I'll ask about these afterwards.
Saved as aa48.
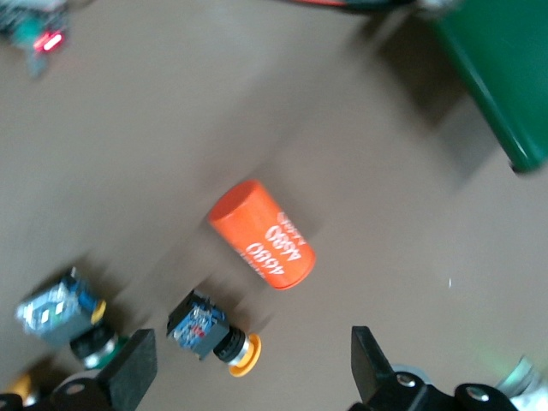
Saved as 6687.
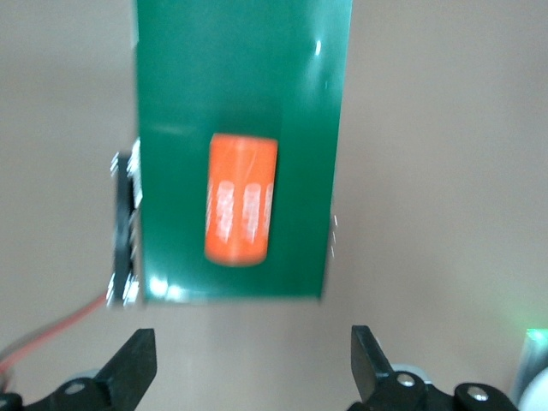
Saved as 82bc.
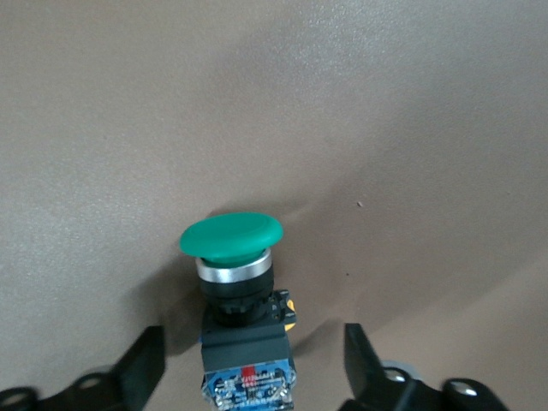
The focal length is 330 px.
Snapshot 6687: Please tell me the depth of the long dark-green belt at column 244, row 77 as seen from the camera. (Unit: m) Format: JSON {"value_m": 0.237}
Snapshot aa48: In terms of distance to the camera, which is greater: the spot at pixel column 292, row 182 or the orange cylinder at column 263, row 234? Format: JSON {"value": "spot at pixel column 292, row 182"}
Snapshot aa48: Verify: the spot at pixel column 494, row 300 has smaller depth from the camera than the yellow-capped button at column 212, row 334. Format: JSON {"value": false}
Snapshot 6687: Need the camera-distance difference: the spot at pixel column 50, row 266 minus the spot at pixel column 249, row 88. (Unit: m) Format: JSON {"value_m": 0.085}
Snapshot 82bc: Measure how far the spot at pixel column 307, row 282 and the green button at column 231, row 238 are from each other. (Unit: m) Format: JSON {"value_m": 0.051}
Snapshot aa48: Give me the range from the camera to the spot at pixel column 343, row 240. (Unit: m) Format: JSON {"value_m": 0.312}
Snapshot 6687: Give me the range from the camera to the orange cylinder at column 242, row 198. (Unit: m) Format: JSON {"value_m": 0.241}
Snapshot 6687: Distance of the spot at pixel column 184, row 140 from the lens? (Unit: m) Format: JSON {"value_m": 0.244}
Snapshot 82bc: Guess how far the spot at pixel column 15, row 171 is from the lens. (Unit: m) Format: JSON {"value_m": 0.130}
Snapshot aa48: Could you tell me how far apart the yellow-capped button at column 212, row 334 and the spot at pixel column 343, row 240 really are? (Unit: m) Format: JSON {"value_m": 0.143}
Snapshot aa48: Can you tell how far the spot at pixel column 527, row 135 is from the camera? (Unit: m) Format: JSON {"value_m": 0.248}
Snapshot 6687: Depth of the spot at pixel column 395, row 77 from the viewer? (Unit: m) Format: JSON {"value_m": 0.322}
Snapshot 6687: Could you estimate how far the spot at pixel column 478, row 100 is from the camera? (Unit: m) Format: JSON {"value_m": 0.341}
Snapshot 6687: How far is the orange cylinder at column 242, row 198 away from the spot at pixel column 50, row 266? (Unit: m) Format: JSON {"value_m": 0.225}
